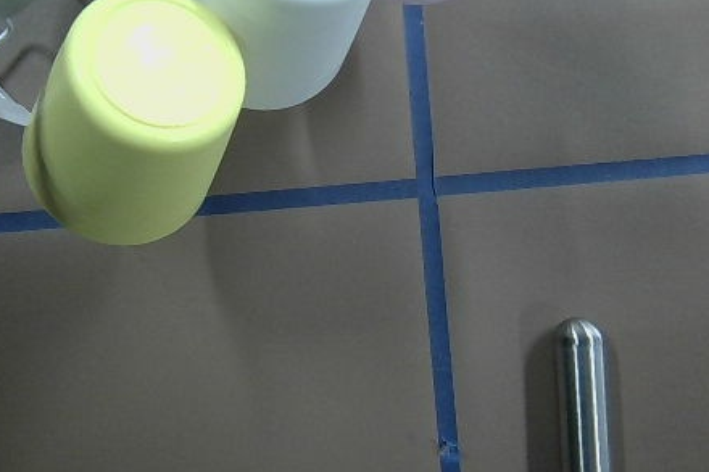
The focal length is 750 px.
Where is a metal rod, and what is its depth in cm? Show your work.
Location: (580, 339)
Edge pixels: (564, 463), (609, 460)
Span in the image = √((609 - 564)² + (463 - 460)²) = 45 px
Actual span ≈ 2.1 cm
Distance = focal length × actual span / span in the image = 750 × 2.1 / 45 = 35.0 cm
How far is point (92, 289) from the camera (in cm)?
38.2
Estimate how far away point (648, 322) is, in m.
0.381
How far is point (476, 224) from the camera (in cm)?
38.2
